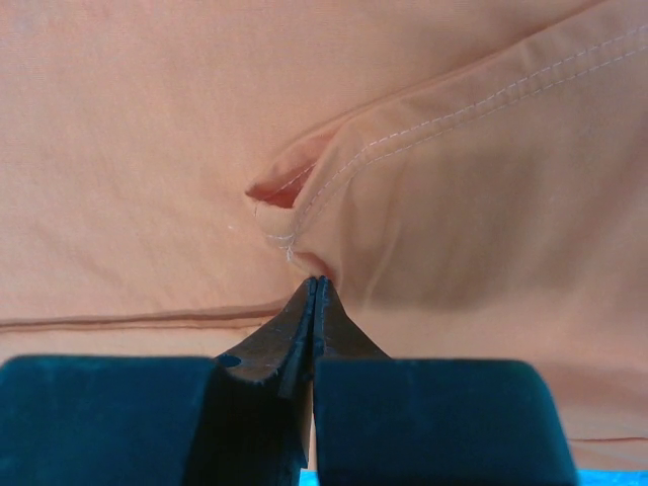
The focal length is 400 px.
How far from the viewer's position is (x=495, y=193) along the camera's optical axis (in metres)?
0.146

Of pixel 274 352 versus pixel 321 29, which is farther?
pixel 321 29

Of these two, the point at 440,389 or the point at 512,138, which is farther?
the point at 512,138

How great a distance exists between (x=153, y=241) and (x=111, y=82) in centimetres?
5.9

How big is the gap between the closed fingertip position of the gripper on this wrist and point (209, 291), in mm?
50

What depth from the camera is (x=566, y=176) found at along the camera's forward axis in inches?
5.60

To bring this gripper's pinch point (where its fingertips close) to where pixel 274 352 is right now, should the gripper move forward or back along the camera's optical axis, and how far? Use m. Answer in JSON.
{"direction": "back", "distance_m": 0.067}

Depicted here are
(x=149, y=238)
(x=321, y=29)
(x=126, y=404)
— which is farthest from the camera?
(x=149, y=238)

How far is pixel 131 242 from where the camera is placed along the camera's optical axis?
158 mm

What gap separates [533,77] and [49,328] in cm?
21.8

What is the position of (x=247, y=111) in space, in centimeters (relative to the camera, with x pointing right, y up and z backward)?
(-2.9, 4.5, -13.8)

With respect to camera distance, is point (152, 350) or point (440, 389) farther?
point (152, 350)

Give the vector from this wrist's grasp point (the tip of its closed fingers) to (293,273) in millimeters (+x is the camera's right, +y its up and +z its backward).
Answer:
(-11, 5, -14)

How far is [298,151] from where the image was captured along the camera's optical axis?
0.463 ft

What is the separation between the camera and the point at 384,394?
0.032 m

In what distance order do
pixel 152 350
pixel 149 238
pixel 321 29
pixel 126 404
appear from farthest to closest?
1. pixel 152 350
2. pixel 149 238
3. pixel 321 29
4. pixel 126 404

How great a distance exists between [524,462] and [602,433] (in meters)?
0.220

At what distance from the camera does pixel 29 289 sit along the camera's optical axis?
6.56 inches

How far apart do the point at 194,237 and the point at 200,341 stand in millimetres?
51

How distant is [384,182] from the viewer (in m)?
0.145

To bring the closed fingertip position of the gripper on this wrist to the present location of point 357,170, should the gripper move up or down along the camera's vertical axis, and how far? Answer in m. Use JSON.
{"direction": "up", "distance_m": 0.044}

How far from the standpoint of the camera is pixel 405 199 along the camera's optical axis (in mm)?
148

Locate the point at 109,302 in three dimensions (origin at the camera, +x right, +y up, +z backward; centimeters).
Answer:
(-9.5, -2.6, -16.9)

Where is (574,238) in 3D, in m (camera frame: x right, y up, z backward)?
(0.093, 0.001, -0.151)

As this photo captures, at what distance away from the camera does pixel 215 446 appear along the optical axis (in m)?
0.036

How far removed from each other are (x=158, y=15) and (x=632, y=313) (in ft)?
0.696

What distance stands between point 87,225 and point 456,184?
0.468ft
